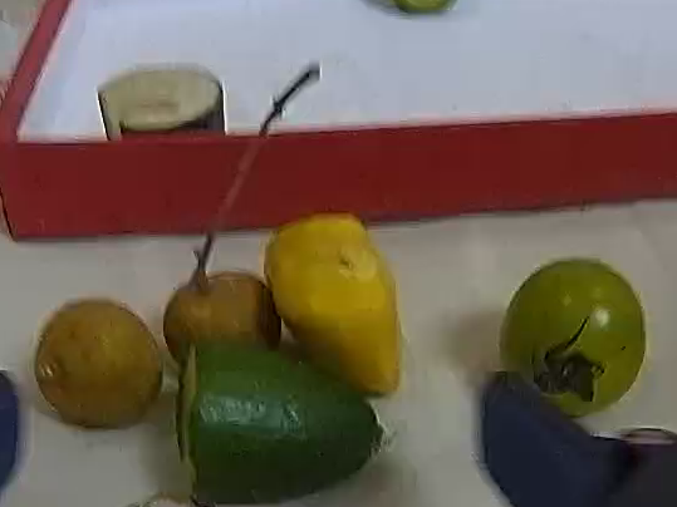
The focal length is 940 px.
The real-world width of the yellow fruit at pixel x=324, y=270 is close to 0.024m.
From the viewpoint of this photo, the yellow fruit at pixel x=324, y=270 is 0.196m away.
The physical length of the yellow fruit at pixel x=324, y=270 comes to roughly 0.042m.
